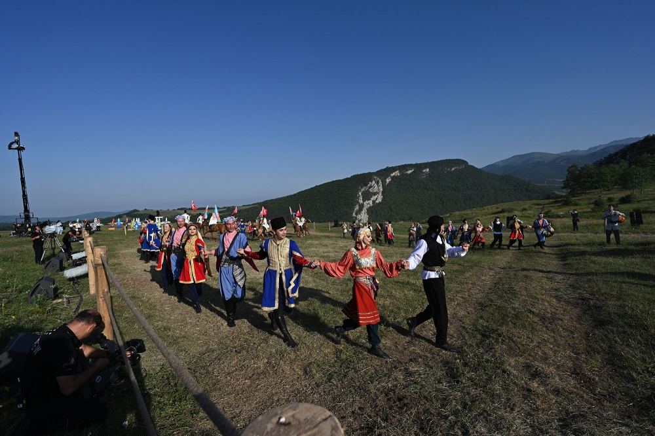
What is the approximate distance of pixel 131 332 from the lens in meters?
6.00

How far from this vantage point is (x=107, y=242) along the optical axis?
66.9 feet

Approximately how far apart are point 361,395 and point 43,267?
47.7 feet

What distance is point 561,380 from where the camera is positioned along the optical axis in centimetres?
411

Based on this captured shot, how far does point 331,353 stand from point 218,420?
3.86 m

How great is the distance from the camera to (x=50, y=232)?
1412 centimetres

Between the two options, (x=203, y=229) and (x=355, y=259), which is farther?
(x=203, y=229)

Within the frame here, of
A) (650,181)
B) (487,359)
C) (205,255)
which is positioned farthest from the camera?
(650,181)

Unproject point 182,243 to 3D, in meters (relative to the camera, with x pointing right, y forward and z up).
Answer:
(-3.58, 7.45, -0.64)

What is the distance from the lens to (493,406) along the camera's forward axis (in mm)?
3619

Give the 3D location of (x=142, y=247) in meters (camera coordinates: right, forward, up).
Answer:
(-8.18, 13.34, -1.29)

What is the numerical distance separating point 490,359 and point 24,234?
112 feet

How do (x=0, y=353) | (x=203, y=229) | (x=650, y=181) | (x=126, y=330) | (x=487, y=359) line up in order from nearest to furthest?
(x=0, y=353) < (x=487, y=359) < (x=126, y=330) < (x=203, y=229) < (x=650, y=181)

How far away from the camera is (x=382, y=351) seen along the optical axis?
4965mm

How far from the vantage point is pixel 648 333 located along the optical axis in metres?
5.07

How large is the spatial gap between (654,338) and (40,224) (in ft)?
70.5

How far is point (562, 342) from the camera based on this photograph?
17.0 ft

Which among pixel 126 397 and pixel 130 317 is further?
pixel 130 317

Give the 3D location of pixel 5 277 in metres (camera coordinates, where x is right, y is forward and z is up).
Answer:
(-11.26, 10.56, -2.07)

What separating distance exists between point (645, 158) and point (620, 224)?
51993mm

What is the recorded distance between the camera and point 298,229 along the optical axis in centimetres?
2616

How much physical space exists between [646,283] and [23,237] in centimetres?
3663

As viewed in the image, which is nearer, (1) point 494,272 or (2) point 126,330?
(2) point 126,330
